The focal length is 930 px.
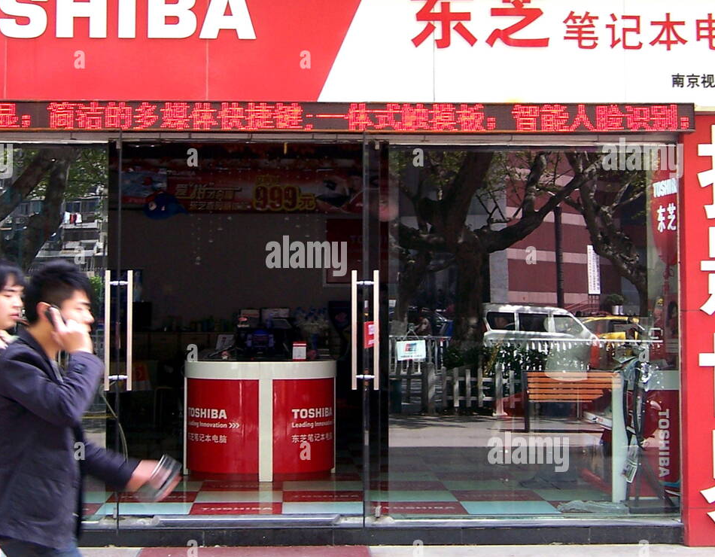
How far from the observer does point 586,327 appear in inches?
283

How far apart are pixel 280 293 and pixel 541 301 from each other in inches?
235

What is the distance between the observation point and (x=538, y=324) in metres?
7.18

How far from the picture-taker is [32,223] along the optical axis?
22.7 ft

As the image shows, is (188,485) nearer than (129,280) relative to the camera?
No

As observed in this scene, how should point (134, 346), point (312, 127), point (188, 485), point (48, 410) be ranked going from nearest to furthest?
point (48, 410) < point (312, 127) < point (188, 485) < point (134, 346)

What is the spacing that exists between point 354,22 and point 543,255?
7.40 feet

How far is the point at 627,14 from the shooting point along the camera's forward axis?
6.90 m

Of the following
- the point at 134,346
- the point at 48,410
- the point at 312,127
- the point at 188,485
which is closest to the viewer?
the point at 48,410

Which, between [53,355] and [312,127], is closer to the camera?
[53,355]

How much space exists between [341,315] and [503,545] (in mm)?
5812

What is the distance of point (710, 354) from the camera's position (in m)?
6.87

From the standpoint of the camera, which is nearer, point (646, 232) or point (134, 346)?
point (646, 232)

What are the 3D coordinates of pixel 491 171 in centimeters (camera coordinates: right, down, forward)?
(102, -81, 717)

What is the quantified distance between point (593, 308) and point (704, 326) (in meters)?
0.78

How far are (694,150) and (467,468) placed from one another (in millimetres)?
2906

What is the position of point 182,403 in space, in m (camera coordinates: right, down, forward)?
(-1.96, 1.40, 10.30)

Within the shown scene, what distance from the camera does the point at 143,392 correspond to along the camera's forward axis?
10.2 meters

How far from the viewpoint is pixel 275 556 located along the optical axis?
21.1 ft

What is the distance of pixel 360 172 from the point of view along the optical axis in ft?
38.6

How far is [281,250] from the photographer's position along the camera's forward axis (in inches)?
494

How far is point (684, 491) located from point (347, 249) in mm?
6139

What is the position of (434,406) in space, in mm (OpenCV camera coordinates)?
(586, 973, 7117)
